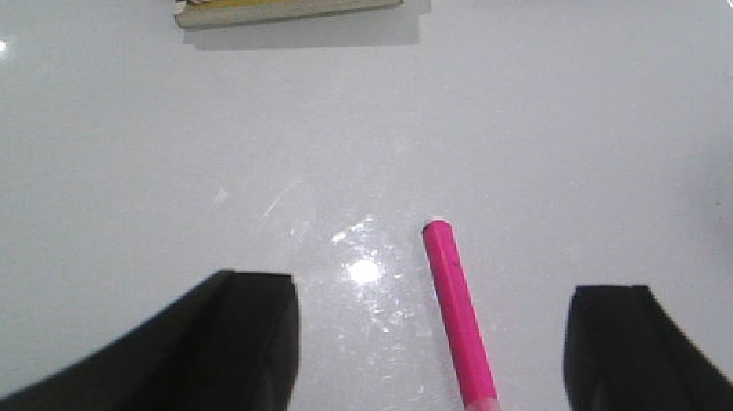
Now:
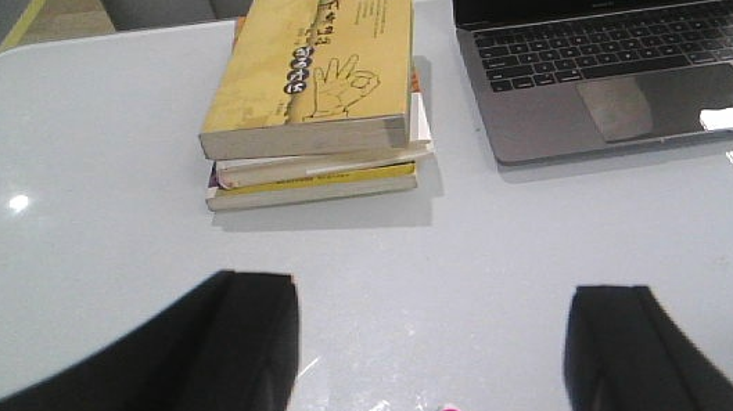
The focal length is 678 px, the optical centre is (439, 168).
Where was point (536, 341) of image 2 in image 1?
[528, 157]
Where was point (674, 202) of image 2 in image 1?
[678, 16]
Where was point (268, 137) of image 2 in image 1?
out of view
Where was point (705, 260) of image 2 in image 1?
[708, 75]
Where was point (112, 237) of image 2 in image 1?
[78, 56]
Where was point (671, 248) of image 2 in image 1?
[672, 63]
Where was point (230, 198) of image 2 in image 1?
[201, 14]
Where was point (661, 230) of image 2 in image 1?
[663, 45]
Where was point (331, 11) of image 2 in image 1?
out of view
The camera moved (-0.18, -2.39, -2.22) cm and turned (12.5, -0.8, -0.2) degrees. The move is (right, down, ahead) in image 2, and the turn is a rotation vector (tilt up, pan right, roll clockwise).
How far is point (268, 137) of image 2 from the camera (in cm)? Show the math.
In image 1: out of view, so can't triangulate
Depth ≈ 47.4 cm
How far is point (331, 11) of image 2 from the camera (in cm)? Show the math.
In image 1: out of view, so can't triangulate
Depth ≈ 58.6 cm
